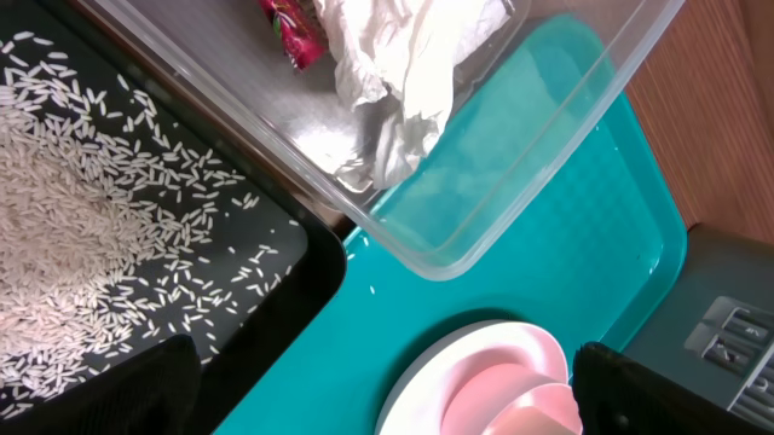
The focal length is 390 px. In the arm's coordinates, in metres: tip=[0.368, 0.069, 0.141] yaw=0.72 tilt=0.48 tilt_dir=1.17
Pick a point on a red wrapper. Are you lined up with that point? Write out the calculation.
Red wrapper: at (296, 29)
Spot straight below the gripper: (277, 218)
Gap right in the image ≈ 0.012 m
Gap up in the image ≈ 0.097 m
Image right, in the arm's axes = (cos(yaw), sin(yaw)) = (cos(0.72), sin(0.72)) = (0.752, 0.659)
Image up, in the arm's axes = (-sin(yaw), cos(yaw)) = (-0.659, 0.752)
Move = gap right · image right + gap up · image up = 0.012 · (0.752, 0.659) + 0.097 · (-0.659, 0.752) = (-0.055, 0.081) m
Target = tip + move = (0.368, 0.069) + (-0.055, 0.081) = (0.313, 0.150) m
Length of the move = √((-0.055)² + 0.081²) = 0.098 m
Lined up (within 0.02 m)? 0.098 ≥ 0.02, so no
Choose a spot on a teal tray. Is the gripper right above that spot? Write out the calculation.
Teal tray: at (576, 272)
Spot straight below the gripper: (277, 218)
Gap right in the image ≈ 0.254 m
Gap up in the image ≈ -0.076 m
Image right, in the arm's axes = (cos(yaw), sin(yaw)) = (cos(0.72), sin(0.72)) = (0.752, 0.659)
Image up, in the arm's axes = (-sin(yaw), cos(yaw)) = (-0.659, 0.752)
Move = gap right · image right + gap up · image up = 0.254 · (0.752, 0.659) + (-0.076) · (-0.659, 0.752) = (0.241, 0.110) m
Target = tip + move = (0.368, 0.069) + (0.241, 0.110) = (0.609, 0.179) m
Length of the move = √(0.241² + 0.110²) = 0.265 m
Lined up (within 0.02 m)? 0.265 ≥ 0.02, so no
